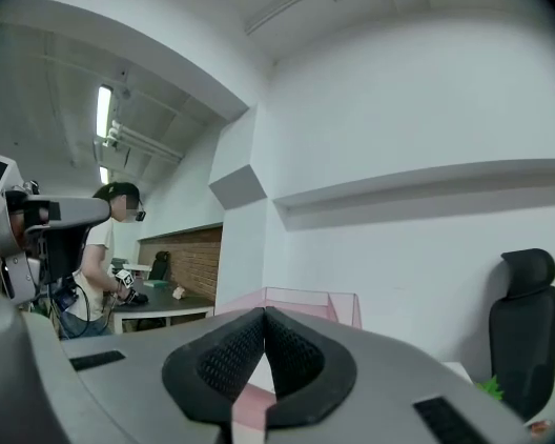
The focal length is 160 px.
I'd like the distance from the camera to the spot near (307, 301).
0.518 metres
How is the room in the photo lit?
It is lit by long tube lights on the ceiling, visible at the upper left.
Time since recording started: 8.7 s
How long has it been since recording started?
8.7 s
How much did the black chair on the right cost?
Can't tell from the photo.
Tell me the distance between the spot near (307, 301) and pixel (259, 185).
0.617 metres
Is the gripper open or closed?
Closed, or nearly closed.
